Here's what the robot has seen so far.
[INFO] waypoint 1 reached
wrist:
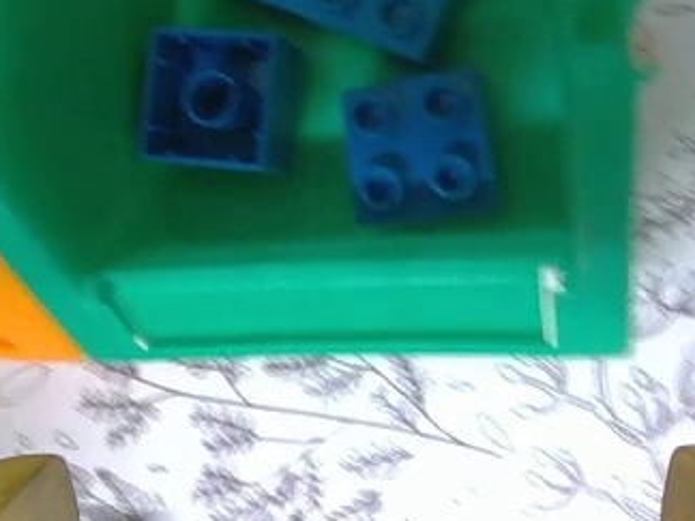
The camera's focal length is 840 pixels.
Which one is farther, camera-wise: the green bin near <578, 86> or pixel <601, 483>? pixel <601, 483>
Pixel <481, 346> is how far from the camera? 17.1 cm
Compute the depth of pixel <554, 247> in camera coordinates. 15.7 cm
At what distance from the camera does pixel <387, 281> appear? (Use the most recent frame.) 16.3 cm
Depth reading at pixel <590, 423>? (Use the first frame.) 19.7 cm
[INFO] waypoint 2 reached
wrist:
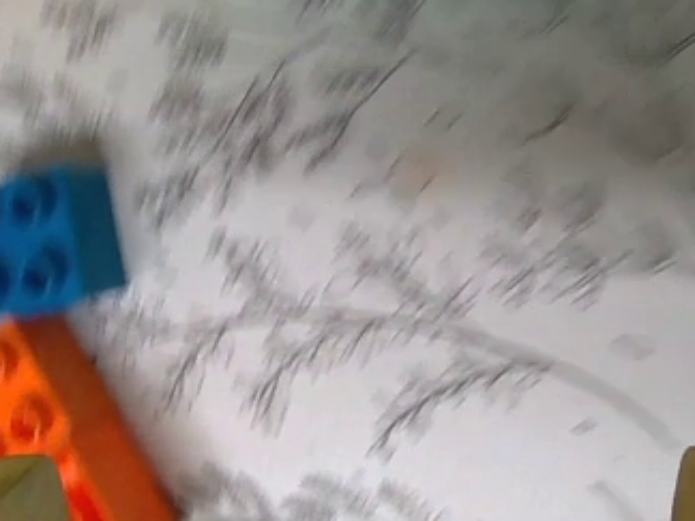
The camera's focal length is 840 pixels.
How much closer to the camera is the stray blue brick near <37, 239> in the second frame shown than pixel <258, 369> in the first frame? 2.9 cm
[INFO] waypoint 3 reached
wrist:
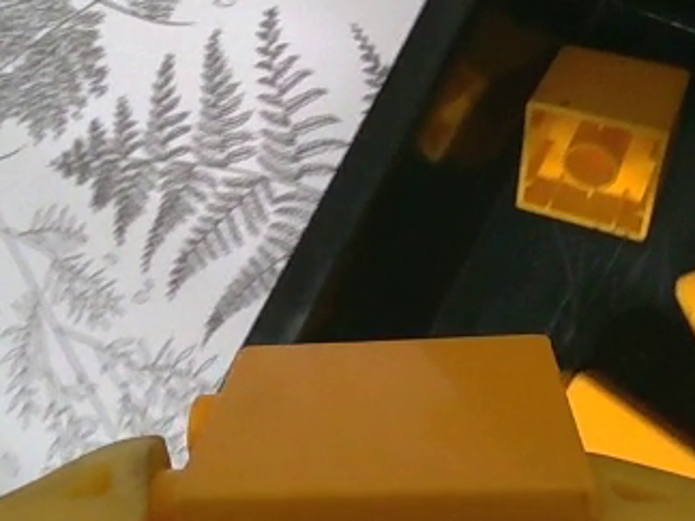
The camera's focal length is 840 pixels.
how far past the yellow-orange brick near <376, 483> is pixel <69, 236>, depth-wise 19.6 cm
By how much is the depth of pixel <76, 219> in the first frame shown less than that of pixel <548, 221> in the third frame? 4.0 cm
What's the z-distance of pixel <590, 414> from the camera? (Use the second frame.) 17.8 cm
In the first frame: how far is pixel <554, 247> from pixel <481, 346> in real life 2.7 cm
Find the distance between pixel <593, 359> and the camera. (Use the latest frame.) 20.7 cm
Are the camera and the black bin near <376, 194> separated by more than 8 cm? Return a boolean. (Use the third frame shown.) true
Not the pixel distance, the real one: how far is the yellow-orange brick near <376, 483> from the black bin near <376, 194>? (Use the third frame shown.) 8.4 cm
